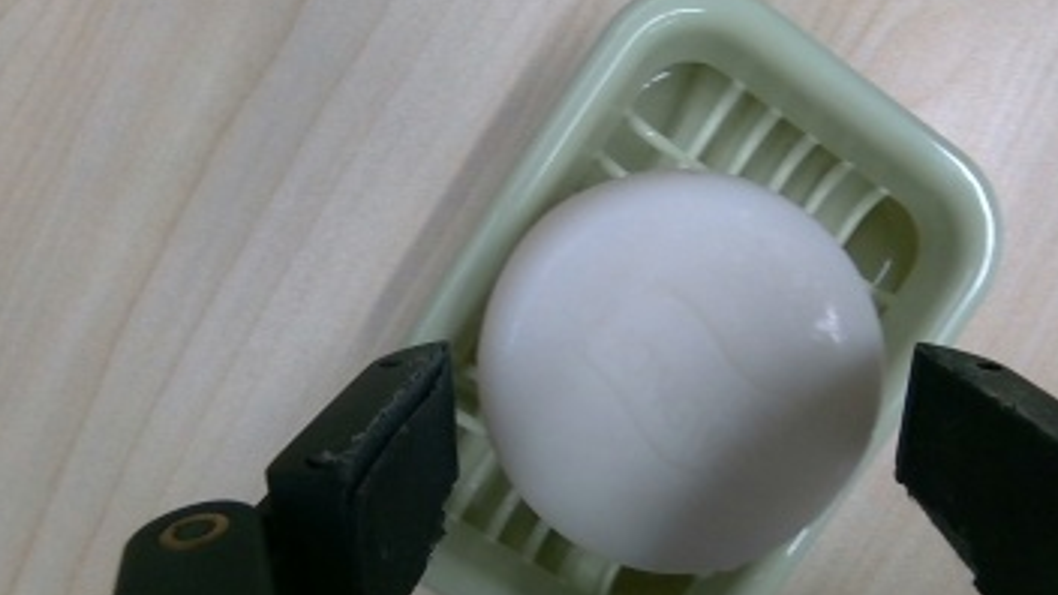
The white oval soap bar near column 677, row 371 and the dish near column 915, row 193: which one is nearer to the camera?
the white oval soap bar
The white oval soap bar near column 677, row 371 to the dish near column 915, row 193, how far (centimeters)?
6.4 centimeters
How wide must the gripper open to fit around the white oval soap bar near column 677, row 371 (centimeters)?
6.1 centimeters
